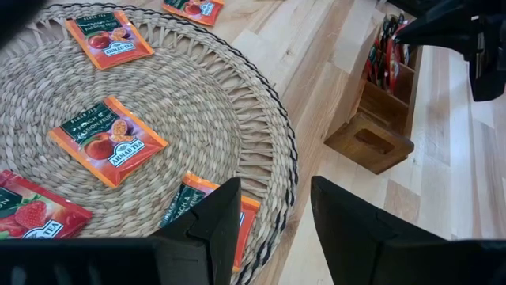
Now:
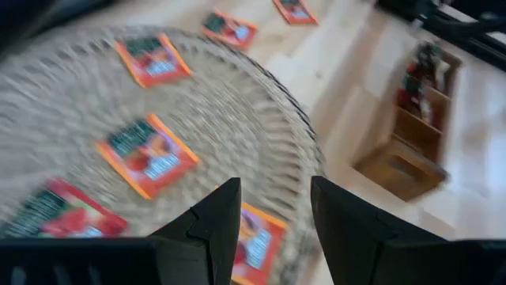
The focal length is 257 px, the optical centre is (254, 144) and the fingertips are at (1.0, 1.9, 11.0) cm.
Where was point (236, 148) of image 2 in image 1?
[205, 129]
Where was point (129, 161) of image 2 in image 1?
[89, 148]
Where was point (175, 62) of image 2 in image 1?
[134, 41]
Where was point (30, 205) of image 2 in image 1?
out of view
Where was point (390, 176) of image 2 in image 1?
[359, 149]
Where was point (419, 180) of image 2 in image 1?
[387, 153]
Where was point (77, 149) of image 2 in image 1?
[29, 138]
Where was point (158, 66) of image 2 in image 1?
[115, 45]
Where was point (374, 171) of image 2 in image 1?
[344, 145]
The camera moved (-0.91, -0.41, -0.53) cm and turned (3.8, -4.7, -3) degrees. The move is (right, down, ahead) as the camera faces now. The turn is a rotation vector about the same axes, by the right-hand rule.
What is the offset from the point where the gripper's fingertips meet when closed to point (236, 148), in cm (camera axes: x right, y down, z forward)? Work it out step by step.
In image 1: (205, 129)
Lens distortion: small
With the camera's turn undone = (205, 129) rotated by (-3.8, 4.7, 3) degrees = (227, 144)
Disparity in x = 227 - 236 = -9 px, too small to triangulate
Depth by eye ≈ 28.0 cm
Right of the camera = (x - centre x) · depth / focal length = (236 - 254) · 28.0 / 257 = -2.0 cm
Down from the camera = (y - centre y) · depth / focal length = (148 - 144) · 28.0 / 257 = 0.4 cm
Offset = (right, down, depth) - fingertips = (-2.0, 0.4, 28.0) - (1.0, 1.9, 11.0) = (-3.0, -1.5, 17.0) cm
Between the fingers? no
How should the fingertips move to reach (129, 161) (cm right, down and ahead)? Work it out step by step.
In image 1: (89, 148)
Lens distortion: small, but the parallax is too slight for a reliable depth
Depth by eye ≈ 23.7 cm
Right of the camera = (x - centre x) · depth / focal length = (129 - 254) · 23.7 / 257 = -11.5 cm
Down from the camera = (y - centre y) · depth / focal length = (161 - 144) · 23.7 / 257 = 1.6 cm
Offset = (right, down, depth) - fingertips = (-11.5, 1.6, 23.7) - (1.0, 1.9, 11.0) = (-12.5, -0.3, 12.7) cm
Between the fingers? no
